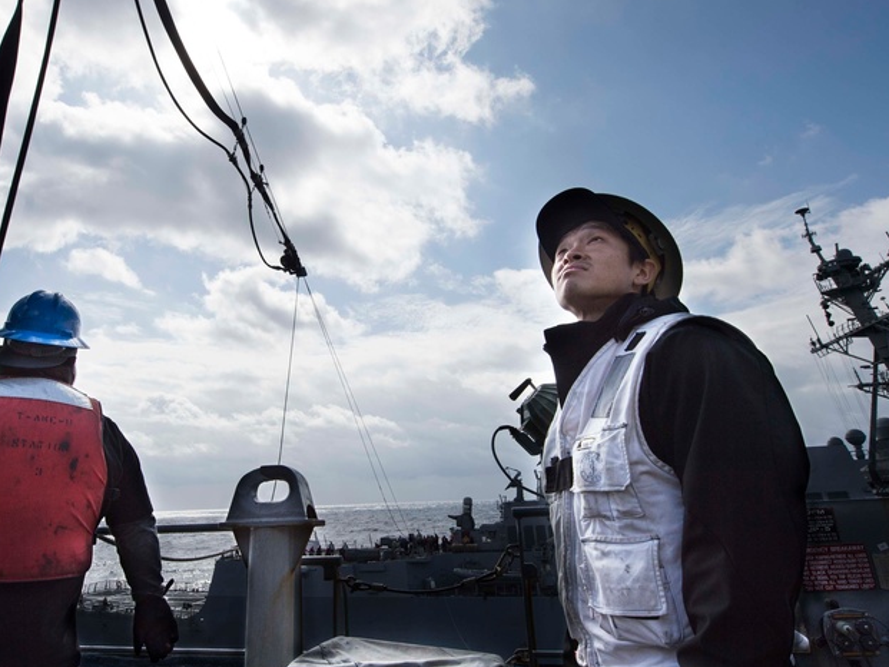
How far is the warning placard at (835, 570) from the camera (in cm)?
253.7
